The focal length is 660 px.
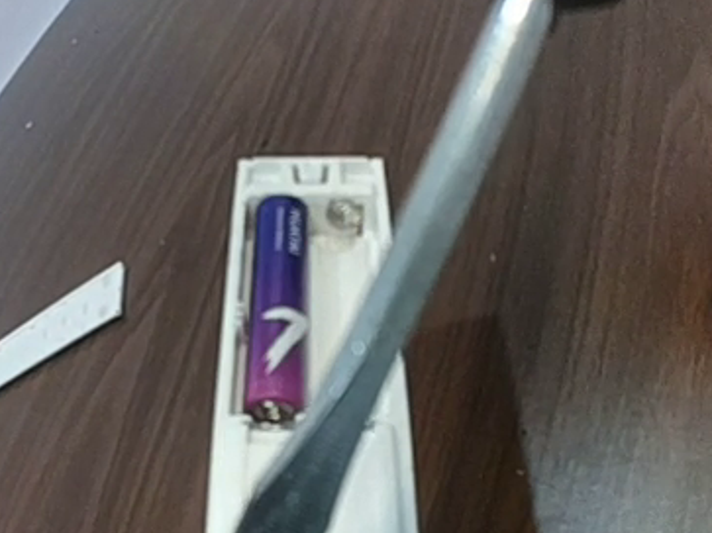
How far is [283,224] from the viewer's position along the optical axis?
0.12m

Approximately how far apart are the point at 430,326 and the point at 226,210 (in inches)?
4.34

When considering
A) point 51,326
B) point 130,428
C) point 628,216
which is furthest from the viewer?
point 51,326

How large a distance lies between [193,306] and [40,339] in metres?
0.09

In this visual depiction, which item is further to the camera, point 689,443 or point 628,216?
point 628,216

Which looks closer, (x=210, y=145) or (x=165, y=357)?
(x=165, y=357)

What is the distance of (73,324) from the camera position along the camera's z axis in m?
0.26

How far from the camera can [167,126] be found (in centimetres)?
32.0

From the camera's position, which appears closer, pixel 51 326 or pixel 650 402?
pixel 650 402

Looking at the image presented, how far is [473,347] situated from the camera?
0.529 ft

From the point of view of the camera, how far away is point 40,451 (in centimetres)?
22.7

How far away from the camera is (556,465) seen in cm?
13.4

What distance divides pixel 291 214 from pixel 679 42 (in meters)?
0.14

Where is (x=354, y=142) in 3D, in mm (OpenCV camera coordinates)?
(-1, -44, 231)

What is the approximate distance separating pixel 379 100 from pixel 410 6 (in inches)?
2.27

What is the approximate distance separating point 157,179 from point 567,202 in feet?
0.64

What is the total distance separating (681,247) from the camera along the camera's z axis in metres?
0.14

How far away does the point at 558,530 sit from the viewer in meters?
0.13

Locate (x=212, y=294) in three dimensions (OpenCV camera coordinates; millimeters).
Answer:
(-50, 10, 225)

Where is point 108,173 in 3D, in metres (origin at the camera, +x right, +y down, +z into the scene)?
(-0.130, -0.049, 0.328)

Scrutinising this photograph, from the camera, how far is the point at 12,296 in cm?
31.1

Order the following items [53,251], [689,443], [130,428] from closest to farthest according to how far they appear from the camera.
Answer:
[689,443] → [130,428] → [53,251]

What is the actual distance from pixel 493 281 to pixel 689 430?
0.07 metres
